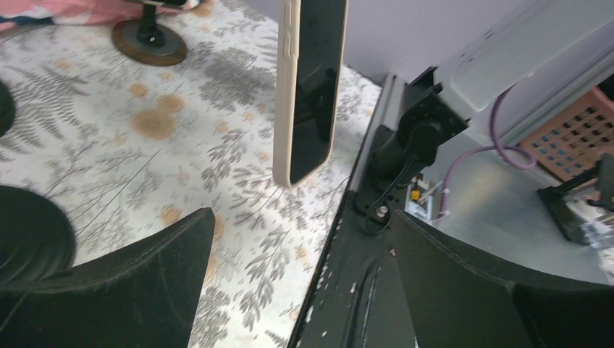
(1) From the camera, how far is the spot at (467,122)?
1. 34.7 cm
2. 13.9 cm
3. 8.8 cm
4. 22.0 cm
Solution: 1.
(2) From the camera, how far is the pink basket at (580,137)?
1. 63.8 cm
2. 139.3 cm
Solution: 1.
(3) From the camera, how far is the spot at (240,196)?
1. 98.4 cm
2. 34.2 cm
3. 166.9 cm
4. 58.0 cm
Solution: 2.
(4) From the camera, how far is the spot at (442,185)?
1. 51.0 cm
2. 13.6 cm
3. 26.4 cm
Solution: 1.
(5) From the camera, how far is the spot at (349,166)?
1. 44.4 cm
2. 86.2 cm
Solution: 1.
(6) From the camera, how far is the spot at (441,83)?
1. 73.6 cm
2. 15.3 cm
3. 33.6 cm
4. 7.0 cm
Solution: 3.
